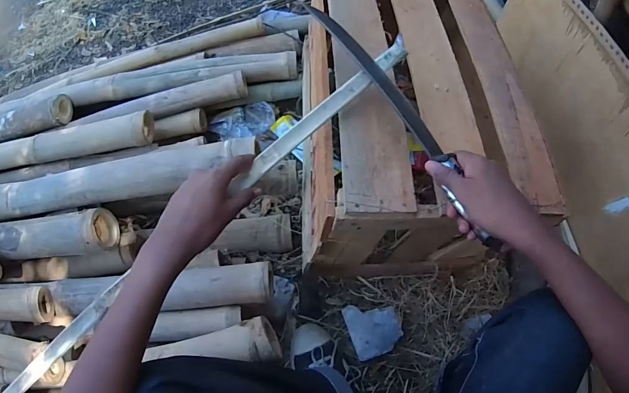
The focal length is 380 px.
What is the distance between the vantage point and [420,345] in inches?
28.44

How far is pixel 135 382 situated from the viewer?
0.292 m

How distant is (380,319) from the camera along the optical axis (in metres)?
0.709

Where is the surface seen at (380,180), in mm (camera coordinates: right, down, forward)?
(79, -19, 448)

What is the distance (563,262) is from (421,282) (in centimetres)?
44.7

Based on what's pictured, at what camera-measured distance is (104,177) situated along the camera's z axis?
0.620 metres

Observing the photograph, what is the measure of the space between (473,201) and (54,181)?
0.738 metres

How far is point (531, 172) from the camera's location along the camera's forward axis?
1.588 feet

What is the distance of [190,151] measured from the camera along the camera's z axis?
61.0 cm

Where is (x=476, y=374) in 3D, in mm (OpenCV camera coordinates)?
(182, 197, 360)

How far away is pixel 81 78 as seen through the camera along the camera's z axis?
3.221ft

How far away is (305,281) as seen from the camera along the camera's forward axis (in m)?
0.812

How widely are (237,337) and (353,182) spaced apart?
26.8cm

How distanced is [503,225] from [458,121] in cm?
22.5

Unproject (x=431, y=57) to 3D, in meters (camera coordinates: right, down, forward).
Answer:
(0.189, -0.220, 0.557)

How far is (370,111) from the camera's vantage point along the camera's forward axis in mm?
491

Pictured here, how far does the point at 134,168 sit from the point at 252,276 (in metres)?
0.283
